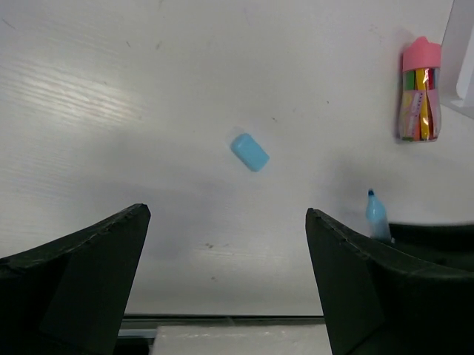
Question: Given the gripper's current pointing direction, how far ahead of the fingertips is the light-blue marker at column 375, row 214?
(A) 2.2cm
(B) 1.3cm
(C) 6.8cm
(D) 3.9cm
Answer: C

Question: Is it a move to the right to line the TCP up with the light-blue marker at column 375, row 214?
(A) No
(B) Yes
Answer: B

